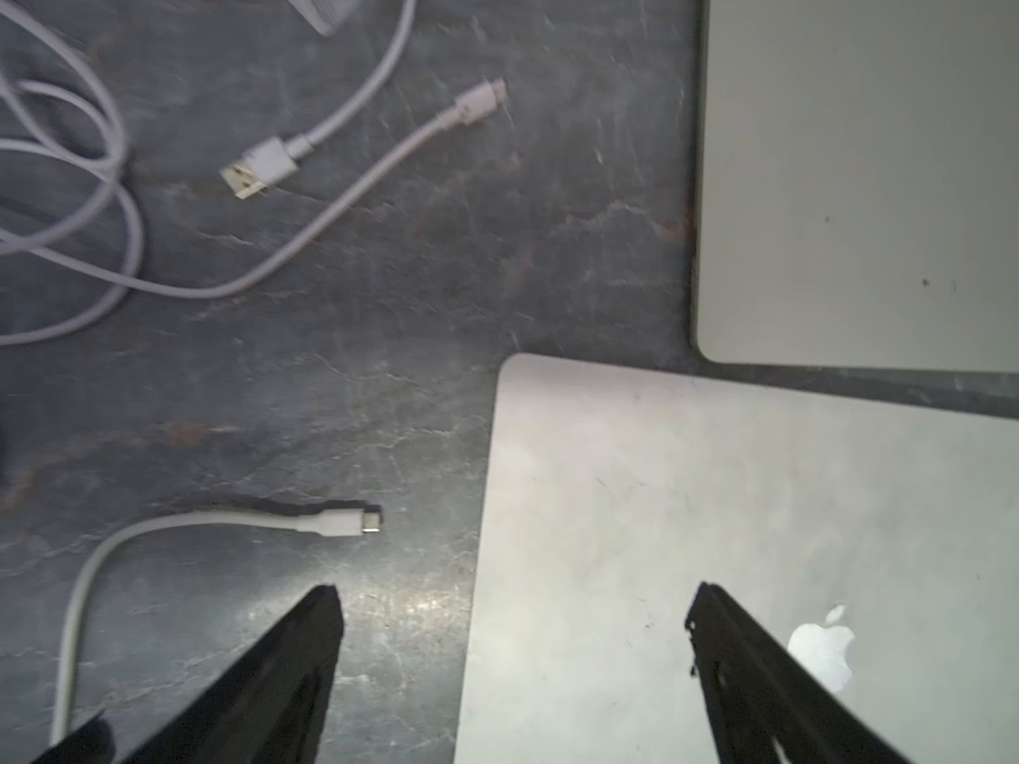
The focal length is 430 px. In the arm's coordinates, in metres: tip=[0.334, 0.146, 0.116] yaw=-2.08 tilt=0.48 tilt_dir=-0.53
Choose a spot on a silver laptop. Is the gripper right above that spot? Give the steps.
Silver laptop: pixel (914, 178)
Going straight down, the gripper lands at: (509, 501)
Error right in the image ~ 0.170 m
Error up in the image ~ 0.130 m
Image right, in the arm's axes = (cos(yaw), sin(yaw)) = (cos(-2.08), sin(-2.08)) = (-0.487, -0.873)
Image up, in the arm's axes = (-sin(yaw), cos(yaw)) = (0.873, -0.487)
Move = error right * image right + error up * image up = 0.170 * (-0.487, -0.873) + 0.130 * (0.873, -0.487) = (0.031, -0.212) m
Target = tip + move = (0.334, 0.146) + (0.031, -0.212) = (0.365, -0.066) m
Length of the move = sqrt(0.031**2 + (-0.212)**2) = 0.214 m
Lined up (within 0.02 m)? 0.214 >= 0.02, so no
